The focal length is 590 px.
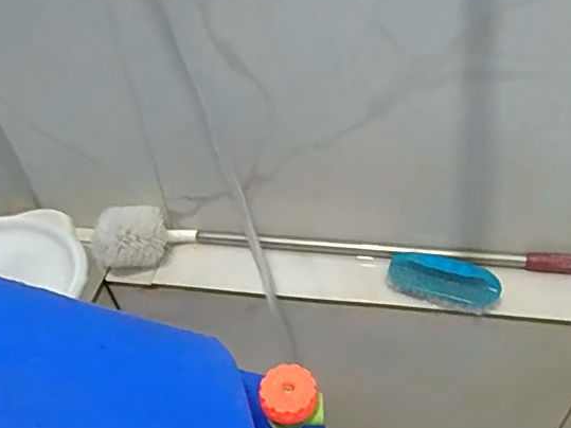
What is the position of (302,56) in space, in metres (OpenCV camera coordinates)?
(0.018, -0.149, 0.572)

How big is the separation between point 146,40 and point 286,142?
0.546 feet

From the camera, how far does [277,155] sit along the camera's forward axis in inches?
25.24

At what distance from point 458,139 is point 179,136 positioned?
29.9 cm

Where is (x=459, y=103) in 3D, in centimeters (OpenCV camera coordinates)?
(16.8, -10.6, 56.4)

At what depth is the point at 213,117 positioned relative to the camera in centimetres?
64.1

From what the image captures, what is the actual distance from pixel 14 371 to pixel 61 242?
0.377 metres

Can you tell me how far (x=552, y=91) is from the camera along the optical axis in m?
0.534

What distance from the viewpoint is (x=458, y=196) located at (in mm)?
632

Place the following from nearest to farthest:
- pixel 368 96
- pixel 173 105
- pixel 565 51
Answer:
1. pixel 565 51
2. pixel 368 96
3. pixel 173 105

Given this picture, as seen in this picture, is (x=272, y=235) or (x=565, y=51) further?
(x=272, y=235)

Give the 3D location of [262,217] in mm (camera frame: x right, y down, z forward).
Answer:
(-26, 5, 698)

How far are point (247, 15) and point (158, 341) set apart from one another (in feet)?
1.120

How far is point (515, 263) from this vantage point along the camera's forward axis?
0.660 meters

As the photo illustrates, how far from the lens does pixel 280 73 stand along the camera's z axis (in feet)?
1.919

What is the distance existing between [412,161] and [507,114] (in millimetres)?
107

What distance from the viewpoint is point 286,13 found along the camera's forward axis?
0.553m

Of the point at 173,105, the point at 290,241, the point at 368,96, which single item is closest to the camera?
the point at 368,96

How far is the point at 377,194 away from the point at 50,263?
0.351m

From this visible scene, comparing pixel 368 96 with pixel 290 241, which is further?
pixel 290 241

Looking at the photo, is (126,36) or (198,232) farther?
(198,232)

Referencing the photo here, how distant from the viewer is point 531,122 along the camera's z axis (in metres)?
0.558

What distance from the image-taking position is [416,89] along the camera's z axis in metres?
0.565
